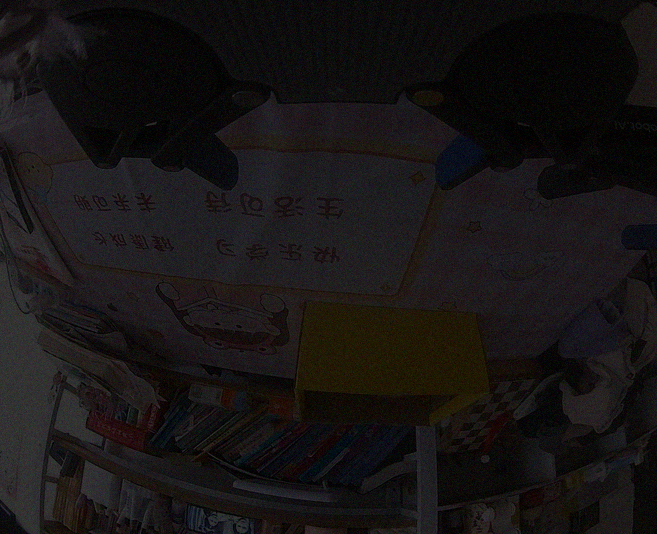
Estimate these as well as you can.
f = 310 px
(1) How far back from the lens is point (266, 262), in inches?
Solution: 13.4 in
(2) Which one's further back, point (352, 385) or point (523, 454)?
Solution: Point (523, 454)
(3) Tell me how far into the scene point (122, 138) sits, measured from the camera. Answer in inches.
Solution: 2.4 in
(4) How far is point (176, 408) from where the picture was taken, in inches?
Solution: 24.9 in
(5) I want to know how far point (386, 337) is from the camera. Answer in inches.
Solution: 14.3 in
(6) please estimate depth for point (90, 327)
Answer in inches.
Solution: 18.0 in
